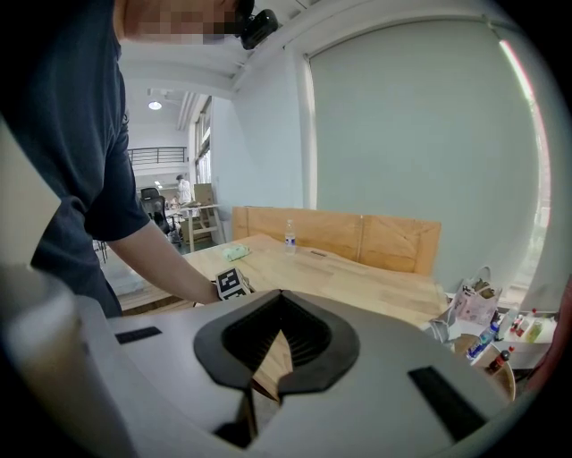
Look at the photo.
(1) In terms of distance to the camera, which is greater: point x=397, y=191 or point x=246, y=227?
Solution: point x=246, y=227
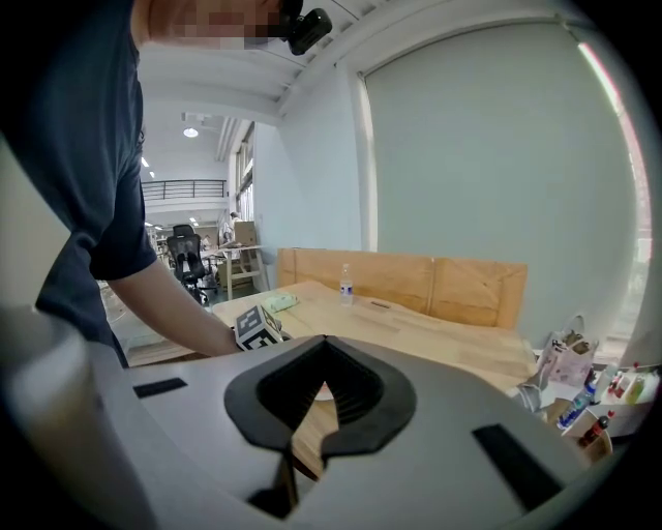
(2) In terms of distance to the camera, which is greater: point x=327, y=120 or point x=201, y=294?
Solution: point x=201, y=294
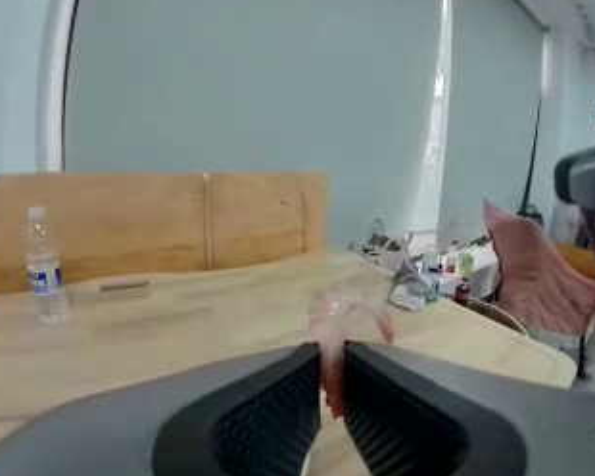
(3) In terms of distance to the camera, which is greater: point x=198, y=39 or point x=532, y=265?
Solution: point x=532, y=265
